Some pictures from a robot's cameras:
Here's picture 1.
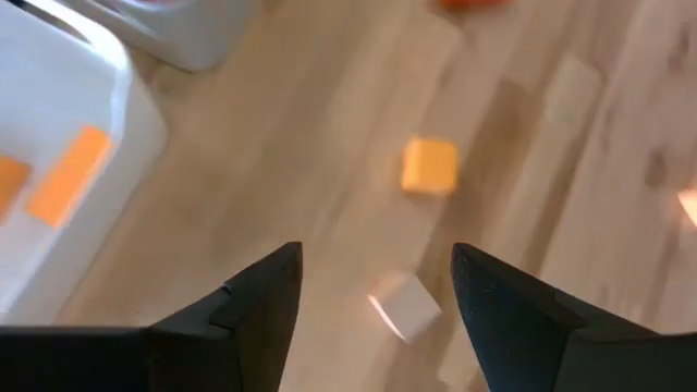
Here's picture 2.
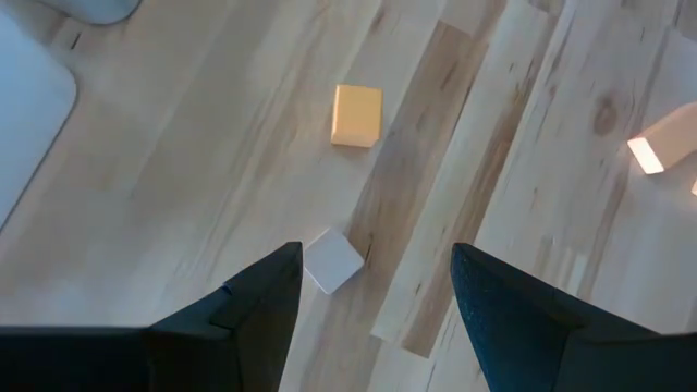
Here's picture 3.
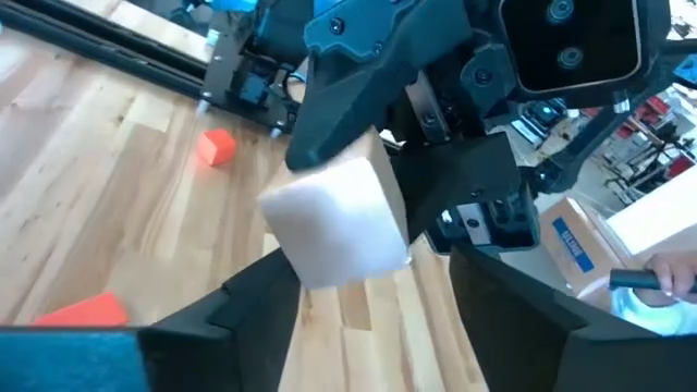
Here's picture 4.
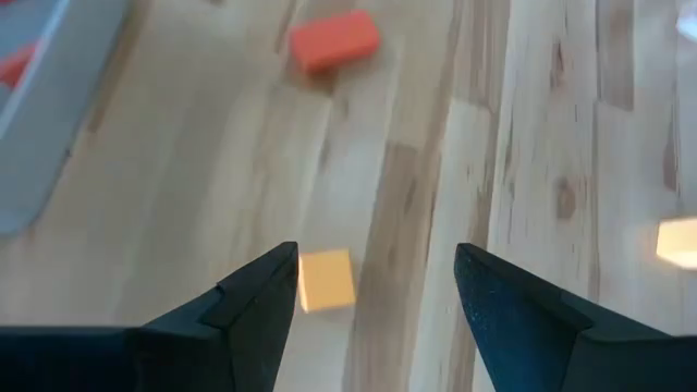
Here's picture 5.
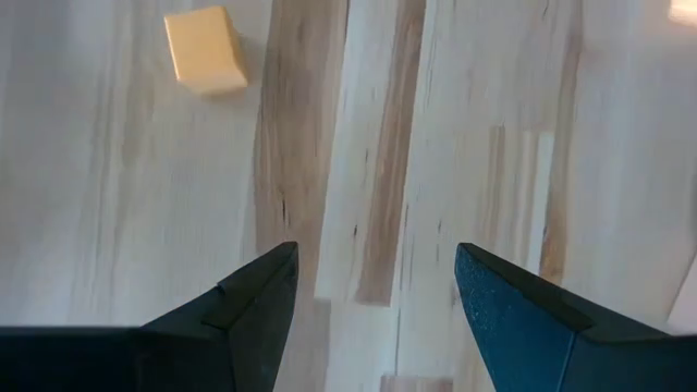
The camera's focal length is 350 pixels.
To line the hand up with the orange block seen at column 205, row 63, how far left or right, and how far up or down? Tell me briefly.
Just 8.0 centimetres to the left and 5.9 centimetres up.
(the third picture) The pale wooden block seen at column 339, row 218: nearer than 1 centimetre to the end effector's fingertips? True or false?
False.
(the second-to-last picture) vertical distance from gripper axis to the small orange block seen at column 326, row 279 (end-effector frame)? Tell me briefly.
About 5.2 centimetres down.
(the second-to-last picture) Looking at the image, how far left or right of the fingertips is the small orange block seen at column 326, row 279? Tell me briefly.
Best guess: 2.4 centimetres to the left.
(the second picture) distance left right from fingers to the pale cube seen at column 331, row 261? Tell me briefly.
Around 2.2 centimetres to the left.
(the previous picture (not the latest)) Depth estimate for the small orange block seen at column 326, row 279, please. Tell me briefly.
Approximately 19.4 centimetres.
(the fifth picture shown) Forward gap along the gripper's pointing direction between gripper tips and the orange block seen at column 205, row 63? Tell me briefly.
The orange block seen at column 205, row 63: 8.1 centimetres.
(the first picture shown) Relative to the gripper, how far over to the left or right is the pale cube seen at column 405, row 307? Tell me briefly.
I'd say 2.2 centimetres to the right.
